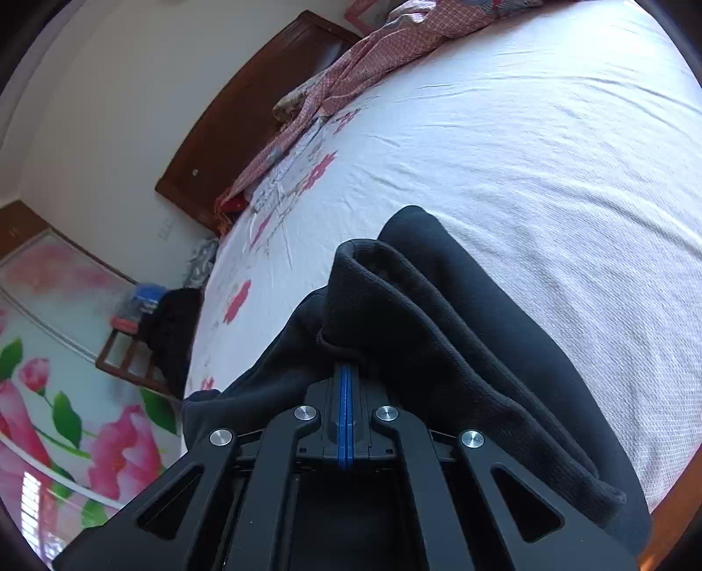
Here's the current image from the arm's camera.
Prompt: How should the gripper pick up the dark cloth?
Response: Pinch a thick fold firmly and lift slowly so the fabric doesn't slip or drag the sheet.

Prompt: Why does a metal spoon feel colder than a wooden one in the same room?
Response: Metal conducts heat away from your hand faster than wood does.

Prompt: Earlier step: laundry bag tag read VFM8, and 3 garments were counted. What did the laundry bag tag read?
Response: VFM8

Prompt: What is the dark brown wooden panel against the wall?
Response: The bed's headboard

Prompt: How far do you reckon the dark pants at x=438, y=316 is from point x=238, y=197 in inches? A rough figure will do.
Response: about 55 inches

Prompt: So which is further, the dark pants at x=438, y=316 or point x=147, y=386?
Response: point x=147, y=386

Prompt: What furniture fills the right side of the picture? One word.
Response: Bed

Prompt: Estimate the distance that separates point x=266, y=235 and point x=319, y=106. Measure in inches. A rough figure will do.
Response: about 26 inches

